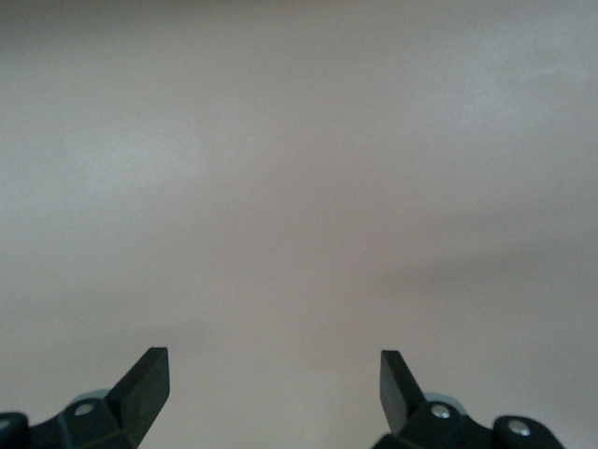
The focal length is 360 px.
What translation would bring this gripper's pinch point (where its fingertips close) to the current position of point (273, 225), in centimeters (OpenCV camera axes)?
(-3.2, -6.0, 39.0)

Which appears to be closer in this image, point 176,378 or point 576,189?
point 576,189

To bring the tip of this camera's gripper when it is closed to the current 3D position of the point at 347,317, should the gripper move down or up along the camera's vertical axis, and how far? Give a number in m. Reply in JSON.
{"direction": "down", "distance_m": 0.085}

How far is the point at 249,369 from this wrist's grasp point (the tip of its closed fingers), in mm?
466

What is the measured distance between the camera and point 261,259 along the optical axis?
562 mm

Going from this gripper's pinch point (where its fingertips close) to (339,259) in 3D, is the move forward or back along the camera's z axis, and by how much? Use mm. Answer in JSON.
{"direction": "forward", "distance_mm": 394}

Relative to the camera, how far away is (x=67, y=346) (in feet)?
1.957

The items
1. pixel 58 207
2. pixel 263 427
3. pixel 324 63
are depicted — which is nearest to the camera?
pixel 324 63

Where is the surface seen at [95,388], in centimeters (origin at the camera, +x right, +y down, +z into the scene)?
(-34.8, 27.5, 60.6)

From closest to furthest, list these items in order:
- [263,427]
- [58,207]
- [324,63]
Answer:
[324,63] → [58,207] → [263,427]

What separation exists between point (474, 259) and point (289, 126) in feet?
1.130

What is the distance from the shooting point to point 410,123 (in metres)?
0.525

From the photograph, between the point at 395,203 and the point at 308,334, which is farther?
the point at 308,334

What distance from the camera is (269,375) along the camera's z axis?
59.1 centimetres

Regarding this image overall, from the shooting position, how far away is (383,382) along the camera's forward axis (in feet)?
0.476

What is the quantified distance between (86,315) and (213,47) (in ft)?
1.536

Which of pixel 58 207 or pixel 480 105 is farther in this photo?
pixel 58 207

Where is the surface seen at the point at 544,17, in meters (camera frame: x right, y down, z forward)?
(0.338, -0.290, 0.498)

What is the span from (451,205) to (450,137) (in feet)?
0.324

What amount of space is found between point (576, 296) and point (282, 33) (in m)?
0.593

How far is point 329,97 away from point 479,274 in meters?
0.351

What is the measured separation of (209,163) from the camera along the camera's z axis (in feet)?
1.786

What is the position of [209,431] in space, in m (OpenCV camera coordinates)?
(-0.156, 0.350, 0.611)

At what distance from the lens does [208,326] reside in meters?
0.582

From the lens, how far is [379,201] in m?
0.543

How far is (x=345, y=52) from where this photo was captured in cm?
51.4

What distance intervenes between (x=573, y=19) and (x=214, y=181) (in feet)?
1.823
